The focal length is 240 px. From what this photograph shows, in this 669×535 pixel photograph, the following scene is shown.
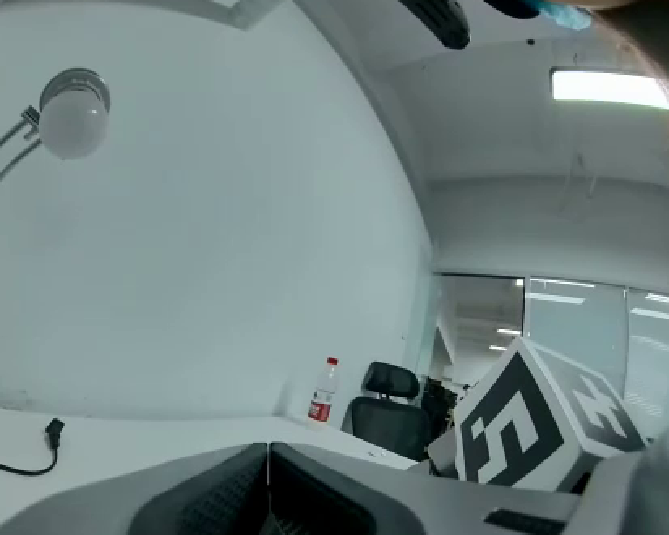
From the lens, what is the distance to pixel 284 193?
728mm

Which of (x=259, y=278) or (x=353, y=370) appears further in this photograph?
(x=353, y=370)

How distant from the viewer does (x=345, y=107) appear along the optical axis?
3.647 ft

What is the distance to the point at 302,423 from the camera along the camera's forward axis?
0.663 metres

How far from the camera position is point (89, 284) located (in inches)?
11.33

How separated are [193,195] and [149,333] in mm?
311

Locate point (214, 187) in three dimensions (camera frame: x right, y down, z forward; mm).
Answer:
(-265, -197, 525)

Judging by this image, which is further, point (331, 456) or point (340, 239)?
point (340, 239)

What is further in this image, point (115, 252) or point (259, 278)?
point (259, 278)

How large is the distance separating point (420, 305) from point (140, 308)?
2120 mm

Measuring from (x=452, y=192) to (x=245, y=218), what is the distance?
115.19 inches

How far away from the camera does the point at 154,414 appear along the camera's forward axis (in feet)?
1.147

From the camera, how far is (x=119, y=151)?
0.344 m

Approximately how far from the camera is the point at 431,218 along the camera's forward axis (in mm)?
2912

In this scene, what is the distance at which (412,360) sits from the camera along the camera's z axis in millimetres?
1991

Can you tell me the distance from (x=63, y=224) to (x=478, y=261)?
10.171ft

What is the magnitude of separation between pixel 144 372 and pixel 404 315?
1.676 meters

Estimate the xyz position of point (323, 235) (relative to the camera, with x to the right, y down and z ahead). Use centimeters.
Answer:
(-3.8, -11.3, 89.4)

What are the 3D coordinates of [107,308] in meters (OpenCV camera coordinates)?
(-0.394, 0.054, 0.310)

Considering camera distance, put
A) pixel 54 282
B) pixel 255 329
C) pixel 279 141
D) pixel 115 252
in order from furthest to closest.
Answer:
pixel 279 141 → pixel 255 329 → pixel 115 252 → pixel 54 282

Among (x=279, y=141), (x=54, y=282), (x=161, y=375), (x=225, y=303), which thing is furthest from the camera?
(x=279, y=141)

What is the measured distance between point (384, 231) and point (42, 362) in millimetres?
1465

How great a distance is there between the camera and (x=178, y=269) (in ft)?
1.442
